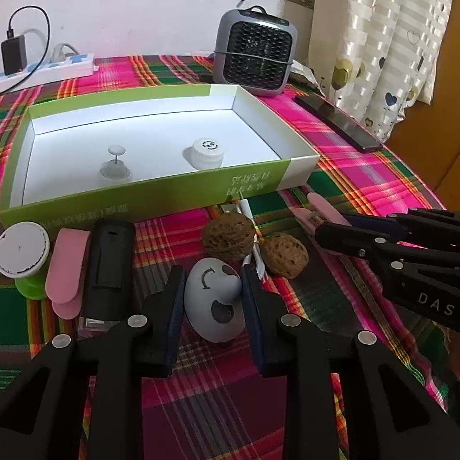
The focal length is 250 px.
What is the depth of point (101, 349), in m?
0.061
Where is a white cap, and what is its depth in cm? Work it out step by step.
Location: (206, 149)
Endpoints: (191, 154), (223, 154)
Span in the image = 223 - 191 = 32 px
Actual span ~ 2.6 cm
Depth = focal length * actual span / span in the image = 250 * 2.6 / 32 = 20.3 cm
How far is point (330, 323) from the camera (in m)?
0.135
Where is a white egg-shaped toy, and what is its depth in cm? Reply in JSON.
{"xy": [212, 291], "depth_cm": 10.9}
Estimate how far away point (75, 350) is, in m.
0.063
